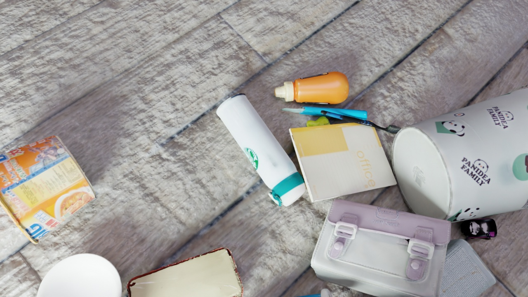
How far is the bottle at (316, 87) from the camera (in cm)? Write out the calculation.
Edges: (274, 88), (348, 88)
Actual size parallel to the image plane: about 15.2 cm
Size in the image = 348 - 274 = 74 px
Focal length: about 380 px
Distance = focal length * actual size / size in the image = 380 * 15.2 / 74 = 78.1 cm
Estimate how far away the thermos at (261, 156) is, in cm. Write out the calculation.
Edges: (228, 97), (295, 201)
Actual size parallel to the image plane: about 23.0 cm
Size in the image = sqrt((295 - 228)^2 + (201 - 97)^2) = 124 px
Distance = focal length * actual size / size in the image = 380 * 23.0 / 124 = 70.5 cm
